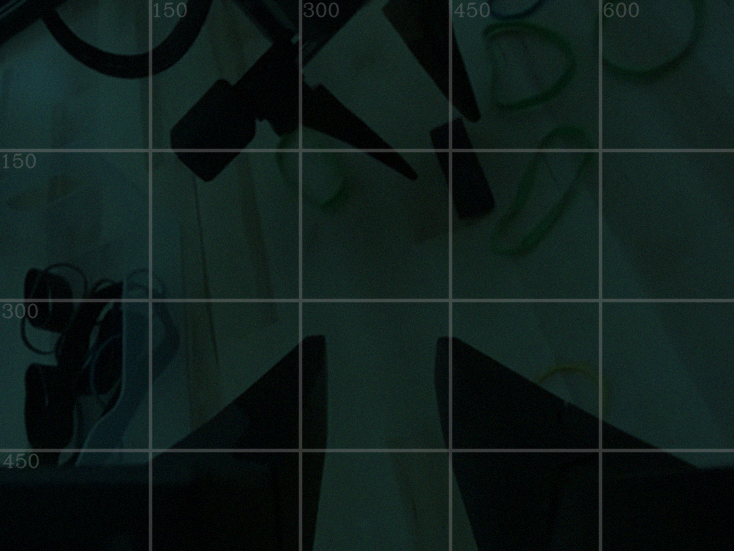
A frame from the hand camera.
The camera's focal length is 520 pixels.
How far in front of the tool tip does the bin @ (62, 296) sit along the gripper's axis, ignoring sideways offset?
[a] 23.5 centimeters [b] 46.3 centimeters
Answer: a
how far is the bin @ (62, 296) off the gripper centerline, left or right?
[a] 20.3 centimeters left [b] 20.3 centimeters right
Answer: a
